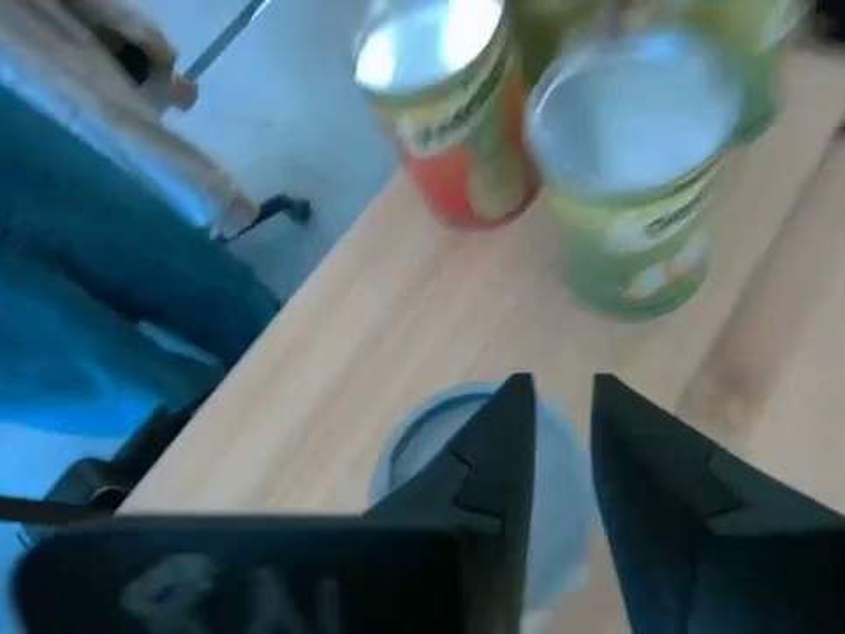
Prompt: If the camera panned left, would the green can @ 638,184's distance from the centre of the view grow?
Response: yes

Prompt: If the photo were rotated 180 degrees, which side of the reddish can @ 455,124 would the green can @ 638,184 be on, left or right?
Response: left

